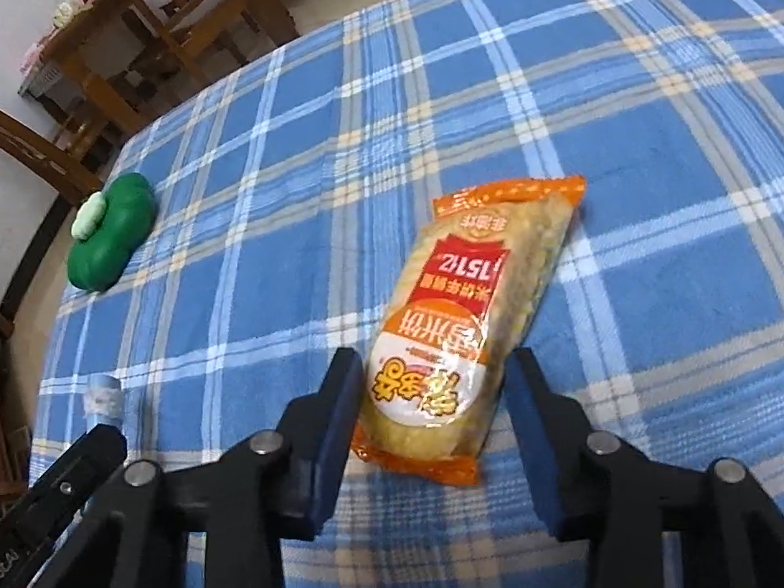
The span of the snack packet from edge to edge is 4.2 centimeters.
